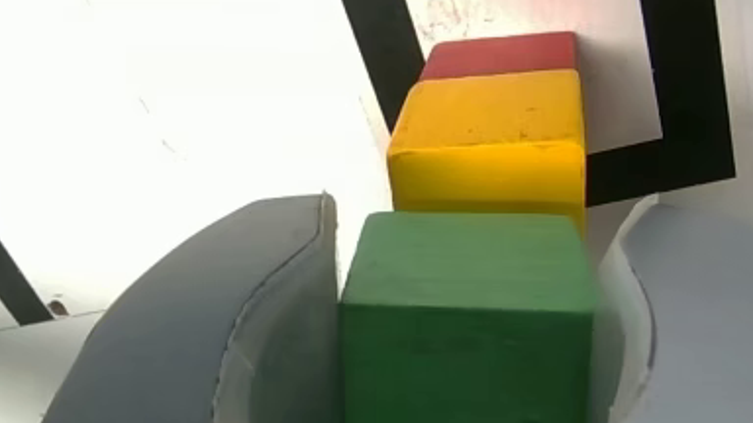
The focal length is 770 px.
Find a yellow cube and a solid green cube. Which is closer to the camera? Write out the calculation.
Yellow cube: at (483, 143), depth ≈ 15.1 cm
Solid green cube: at (465, 306), depth ≈ 11.2 cm
Compare the depths: 11.2 < 15.1
Closer: solid green cube
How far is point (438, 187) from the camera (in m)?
0.157
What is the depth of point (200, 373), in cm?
8.3
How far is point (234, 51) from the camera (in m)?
0.242
